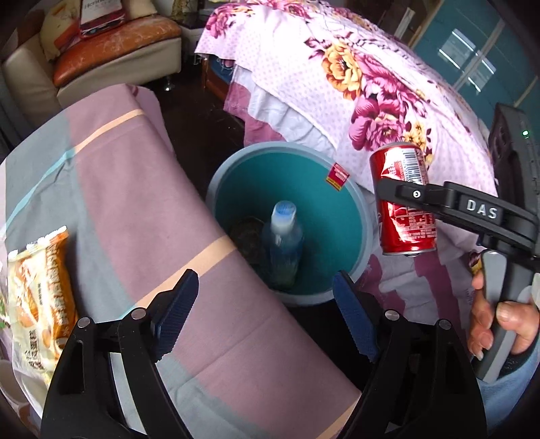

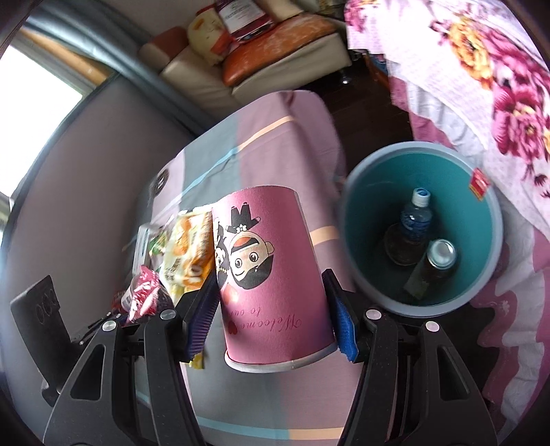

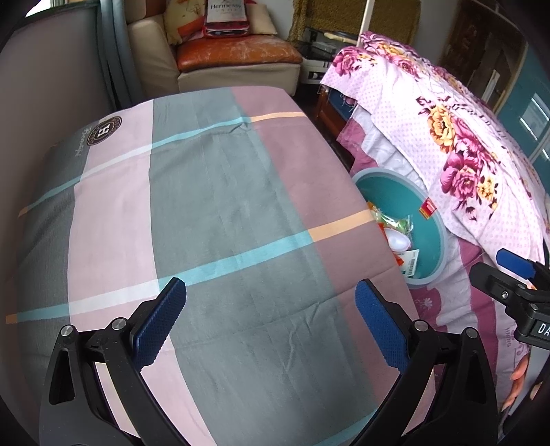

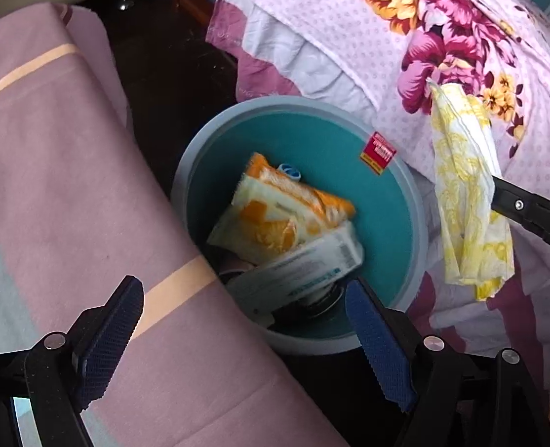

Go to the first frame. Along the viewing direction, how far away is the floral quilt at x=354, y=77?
Roughly 270 mm.
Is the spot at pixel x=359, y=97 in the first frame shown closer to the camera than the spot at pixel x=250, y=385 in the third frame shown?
No.
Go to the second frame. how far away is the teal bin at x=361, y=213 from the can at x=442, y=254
Roughly 160 mm.
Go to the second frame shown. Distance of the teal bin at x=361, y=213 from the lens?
Roughly 303 mm.
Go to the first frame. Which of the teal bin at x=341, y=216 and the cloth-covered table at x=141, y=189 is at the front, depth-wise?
The cloth-covered table.
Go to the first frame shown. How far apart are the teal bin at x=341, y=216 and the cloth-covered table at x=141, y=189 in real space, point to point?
Roughly 301 mm.
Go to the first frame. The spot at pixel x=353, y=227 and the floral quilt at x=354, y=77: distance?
Roughly 261 mm.
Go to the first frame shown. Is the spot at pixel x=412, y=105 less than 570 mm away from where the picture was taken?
Yes.
